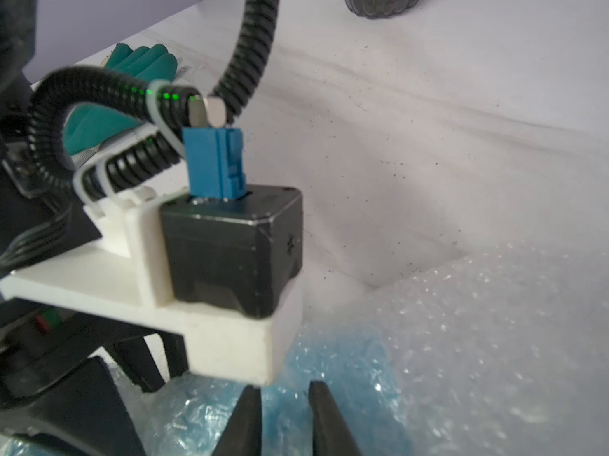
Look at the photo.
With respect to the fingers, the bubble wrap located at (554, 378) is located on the right.
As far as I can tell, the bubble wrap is 153 millimeters from the camera.
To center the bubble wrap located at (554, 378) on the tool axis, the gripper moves 150 millimeters right and 43 millimeters down.
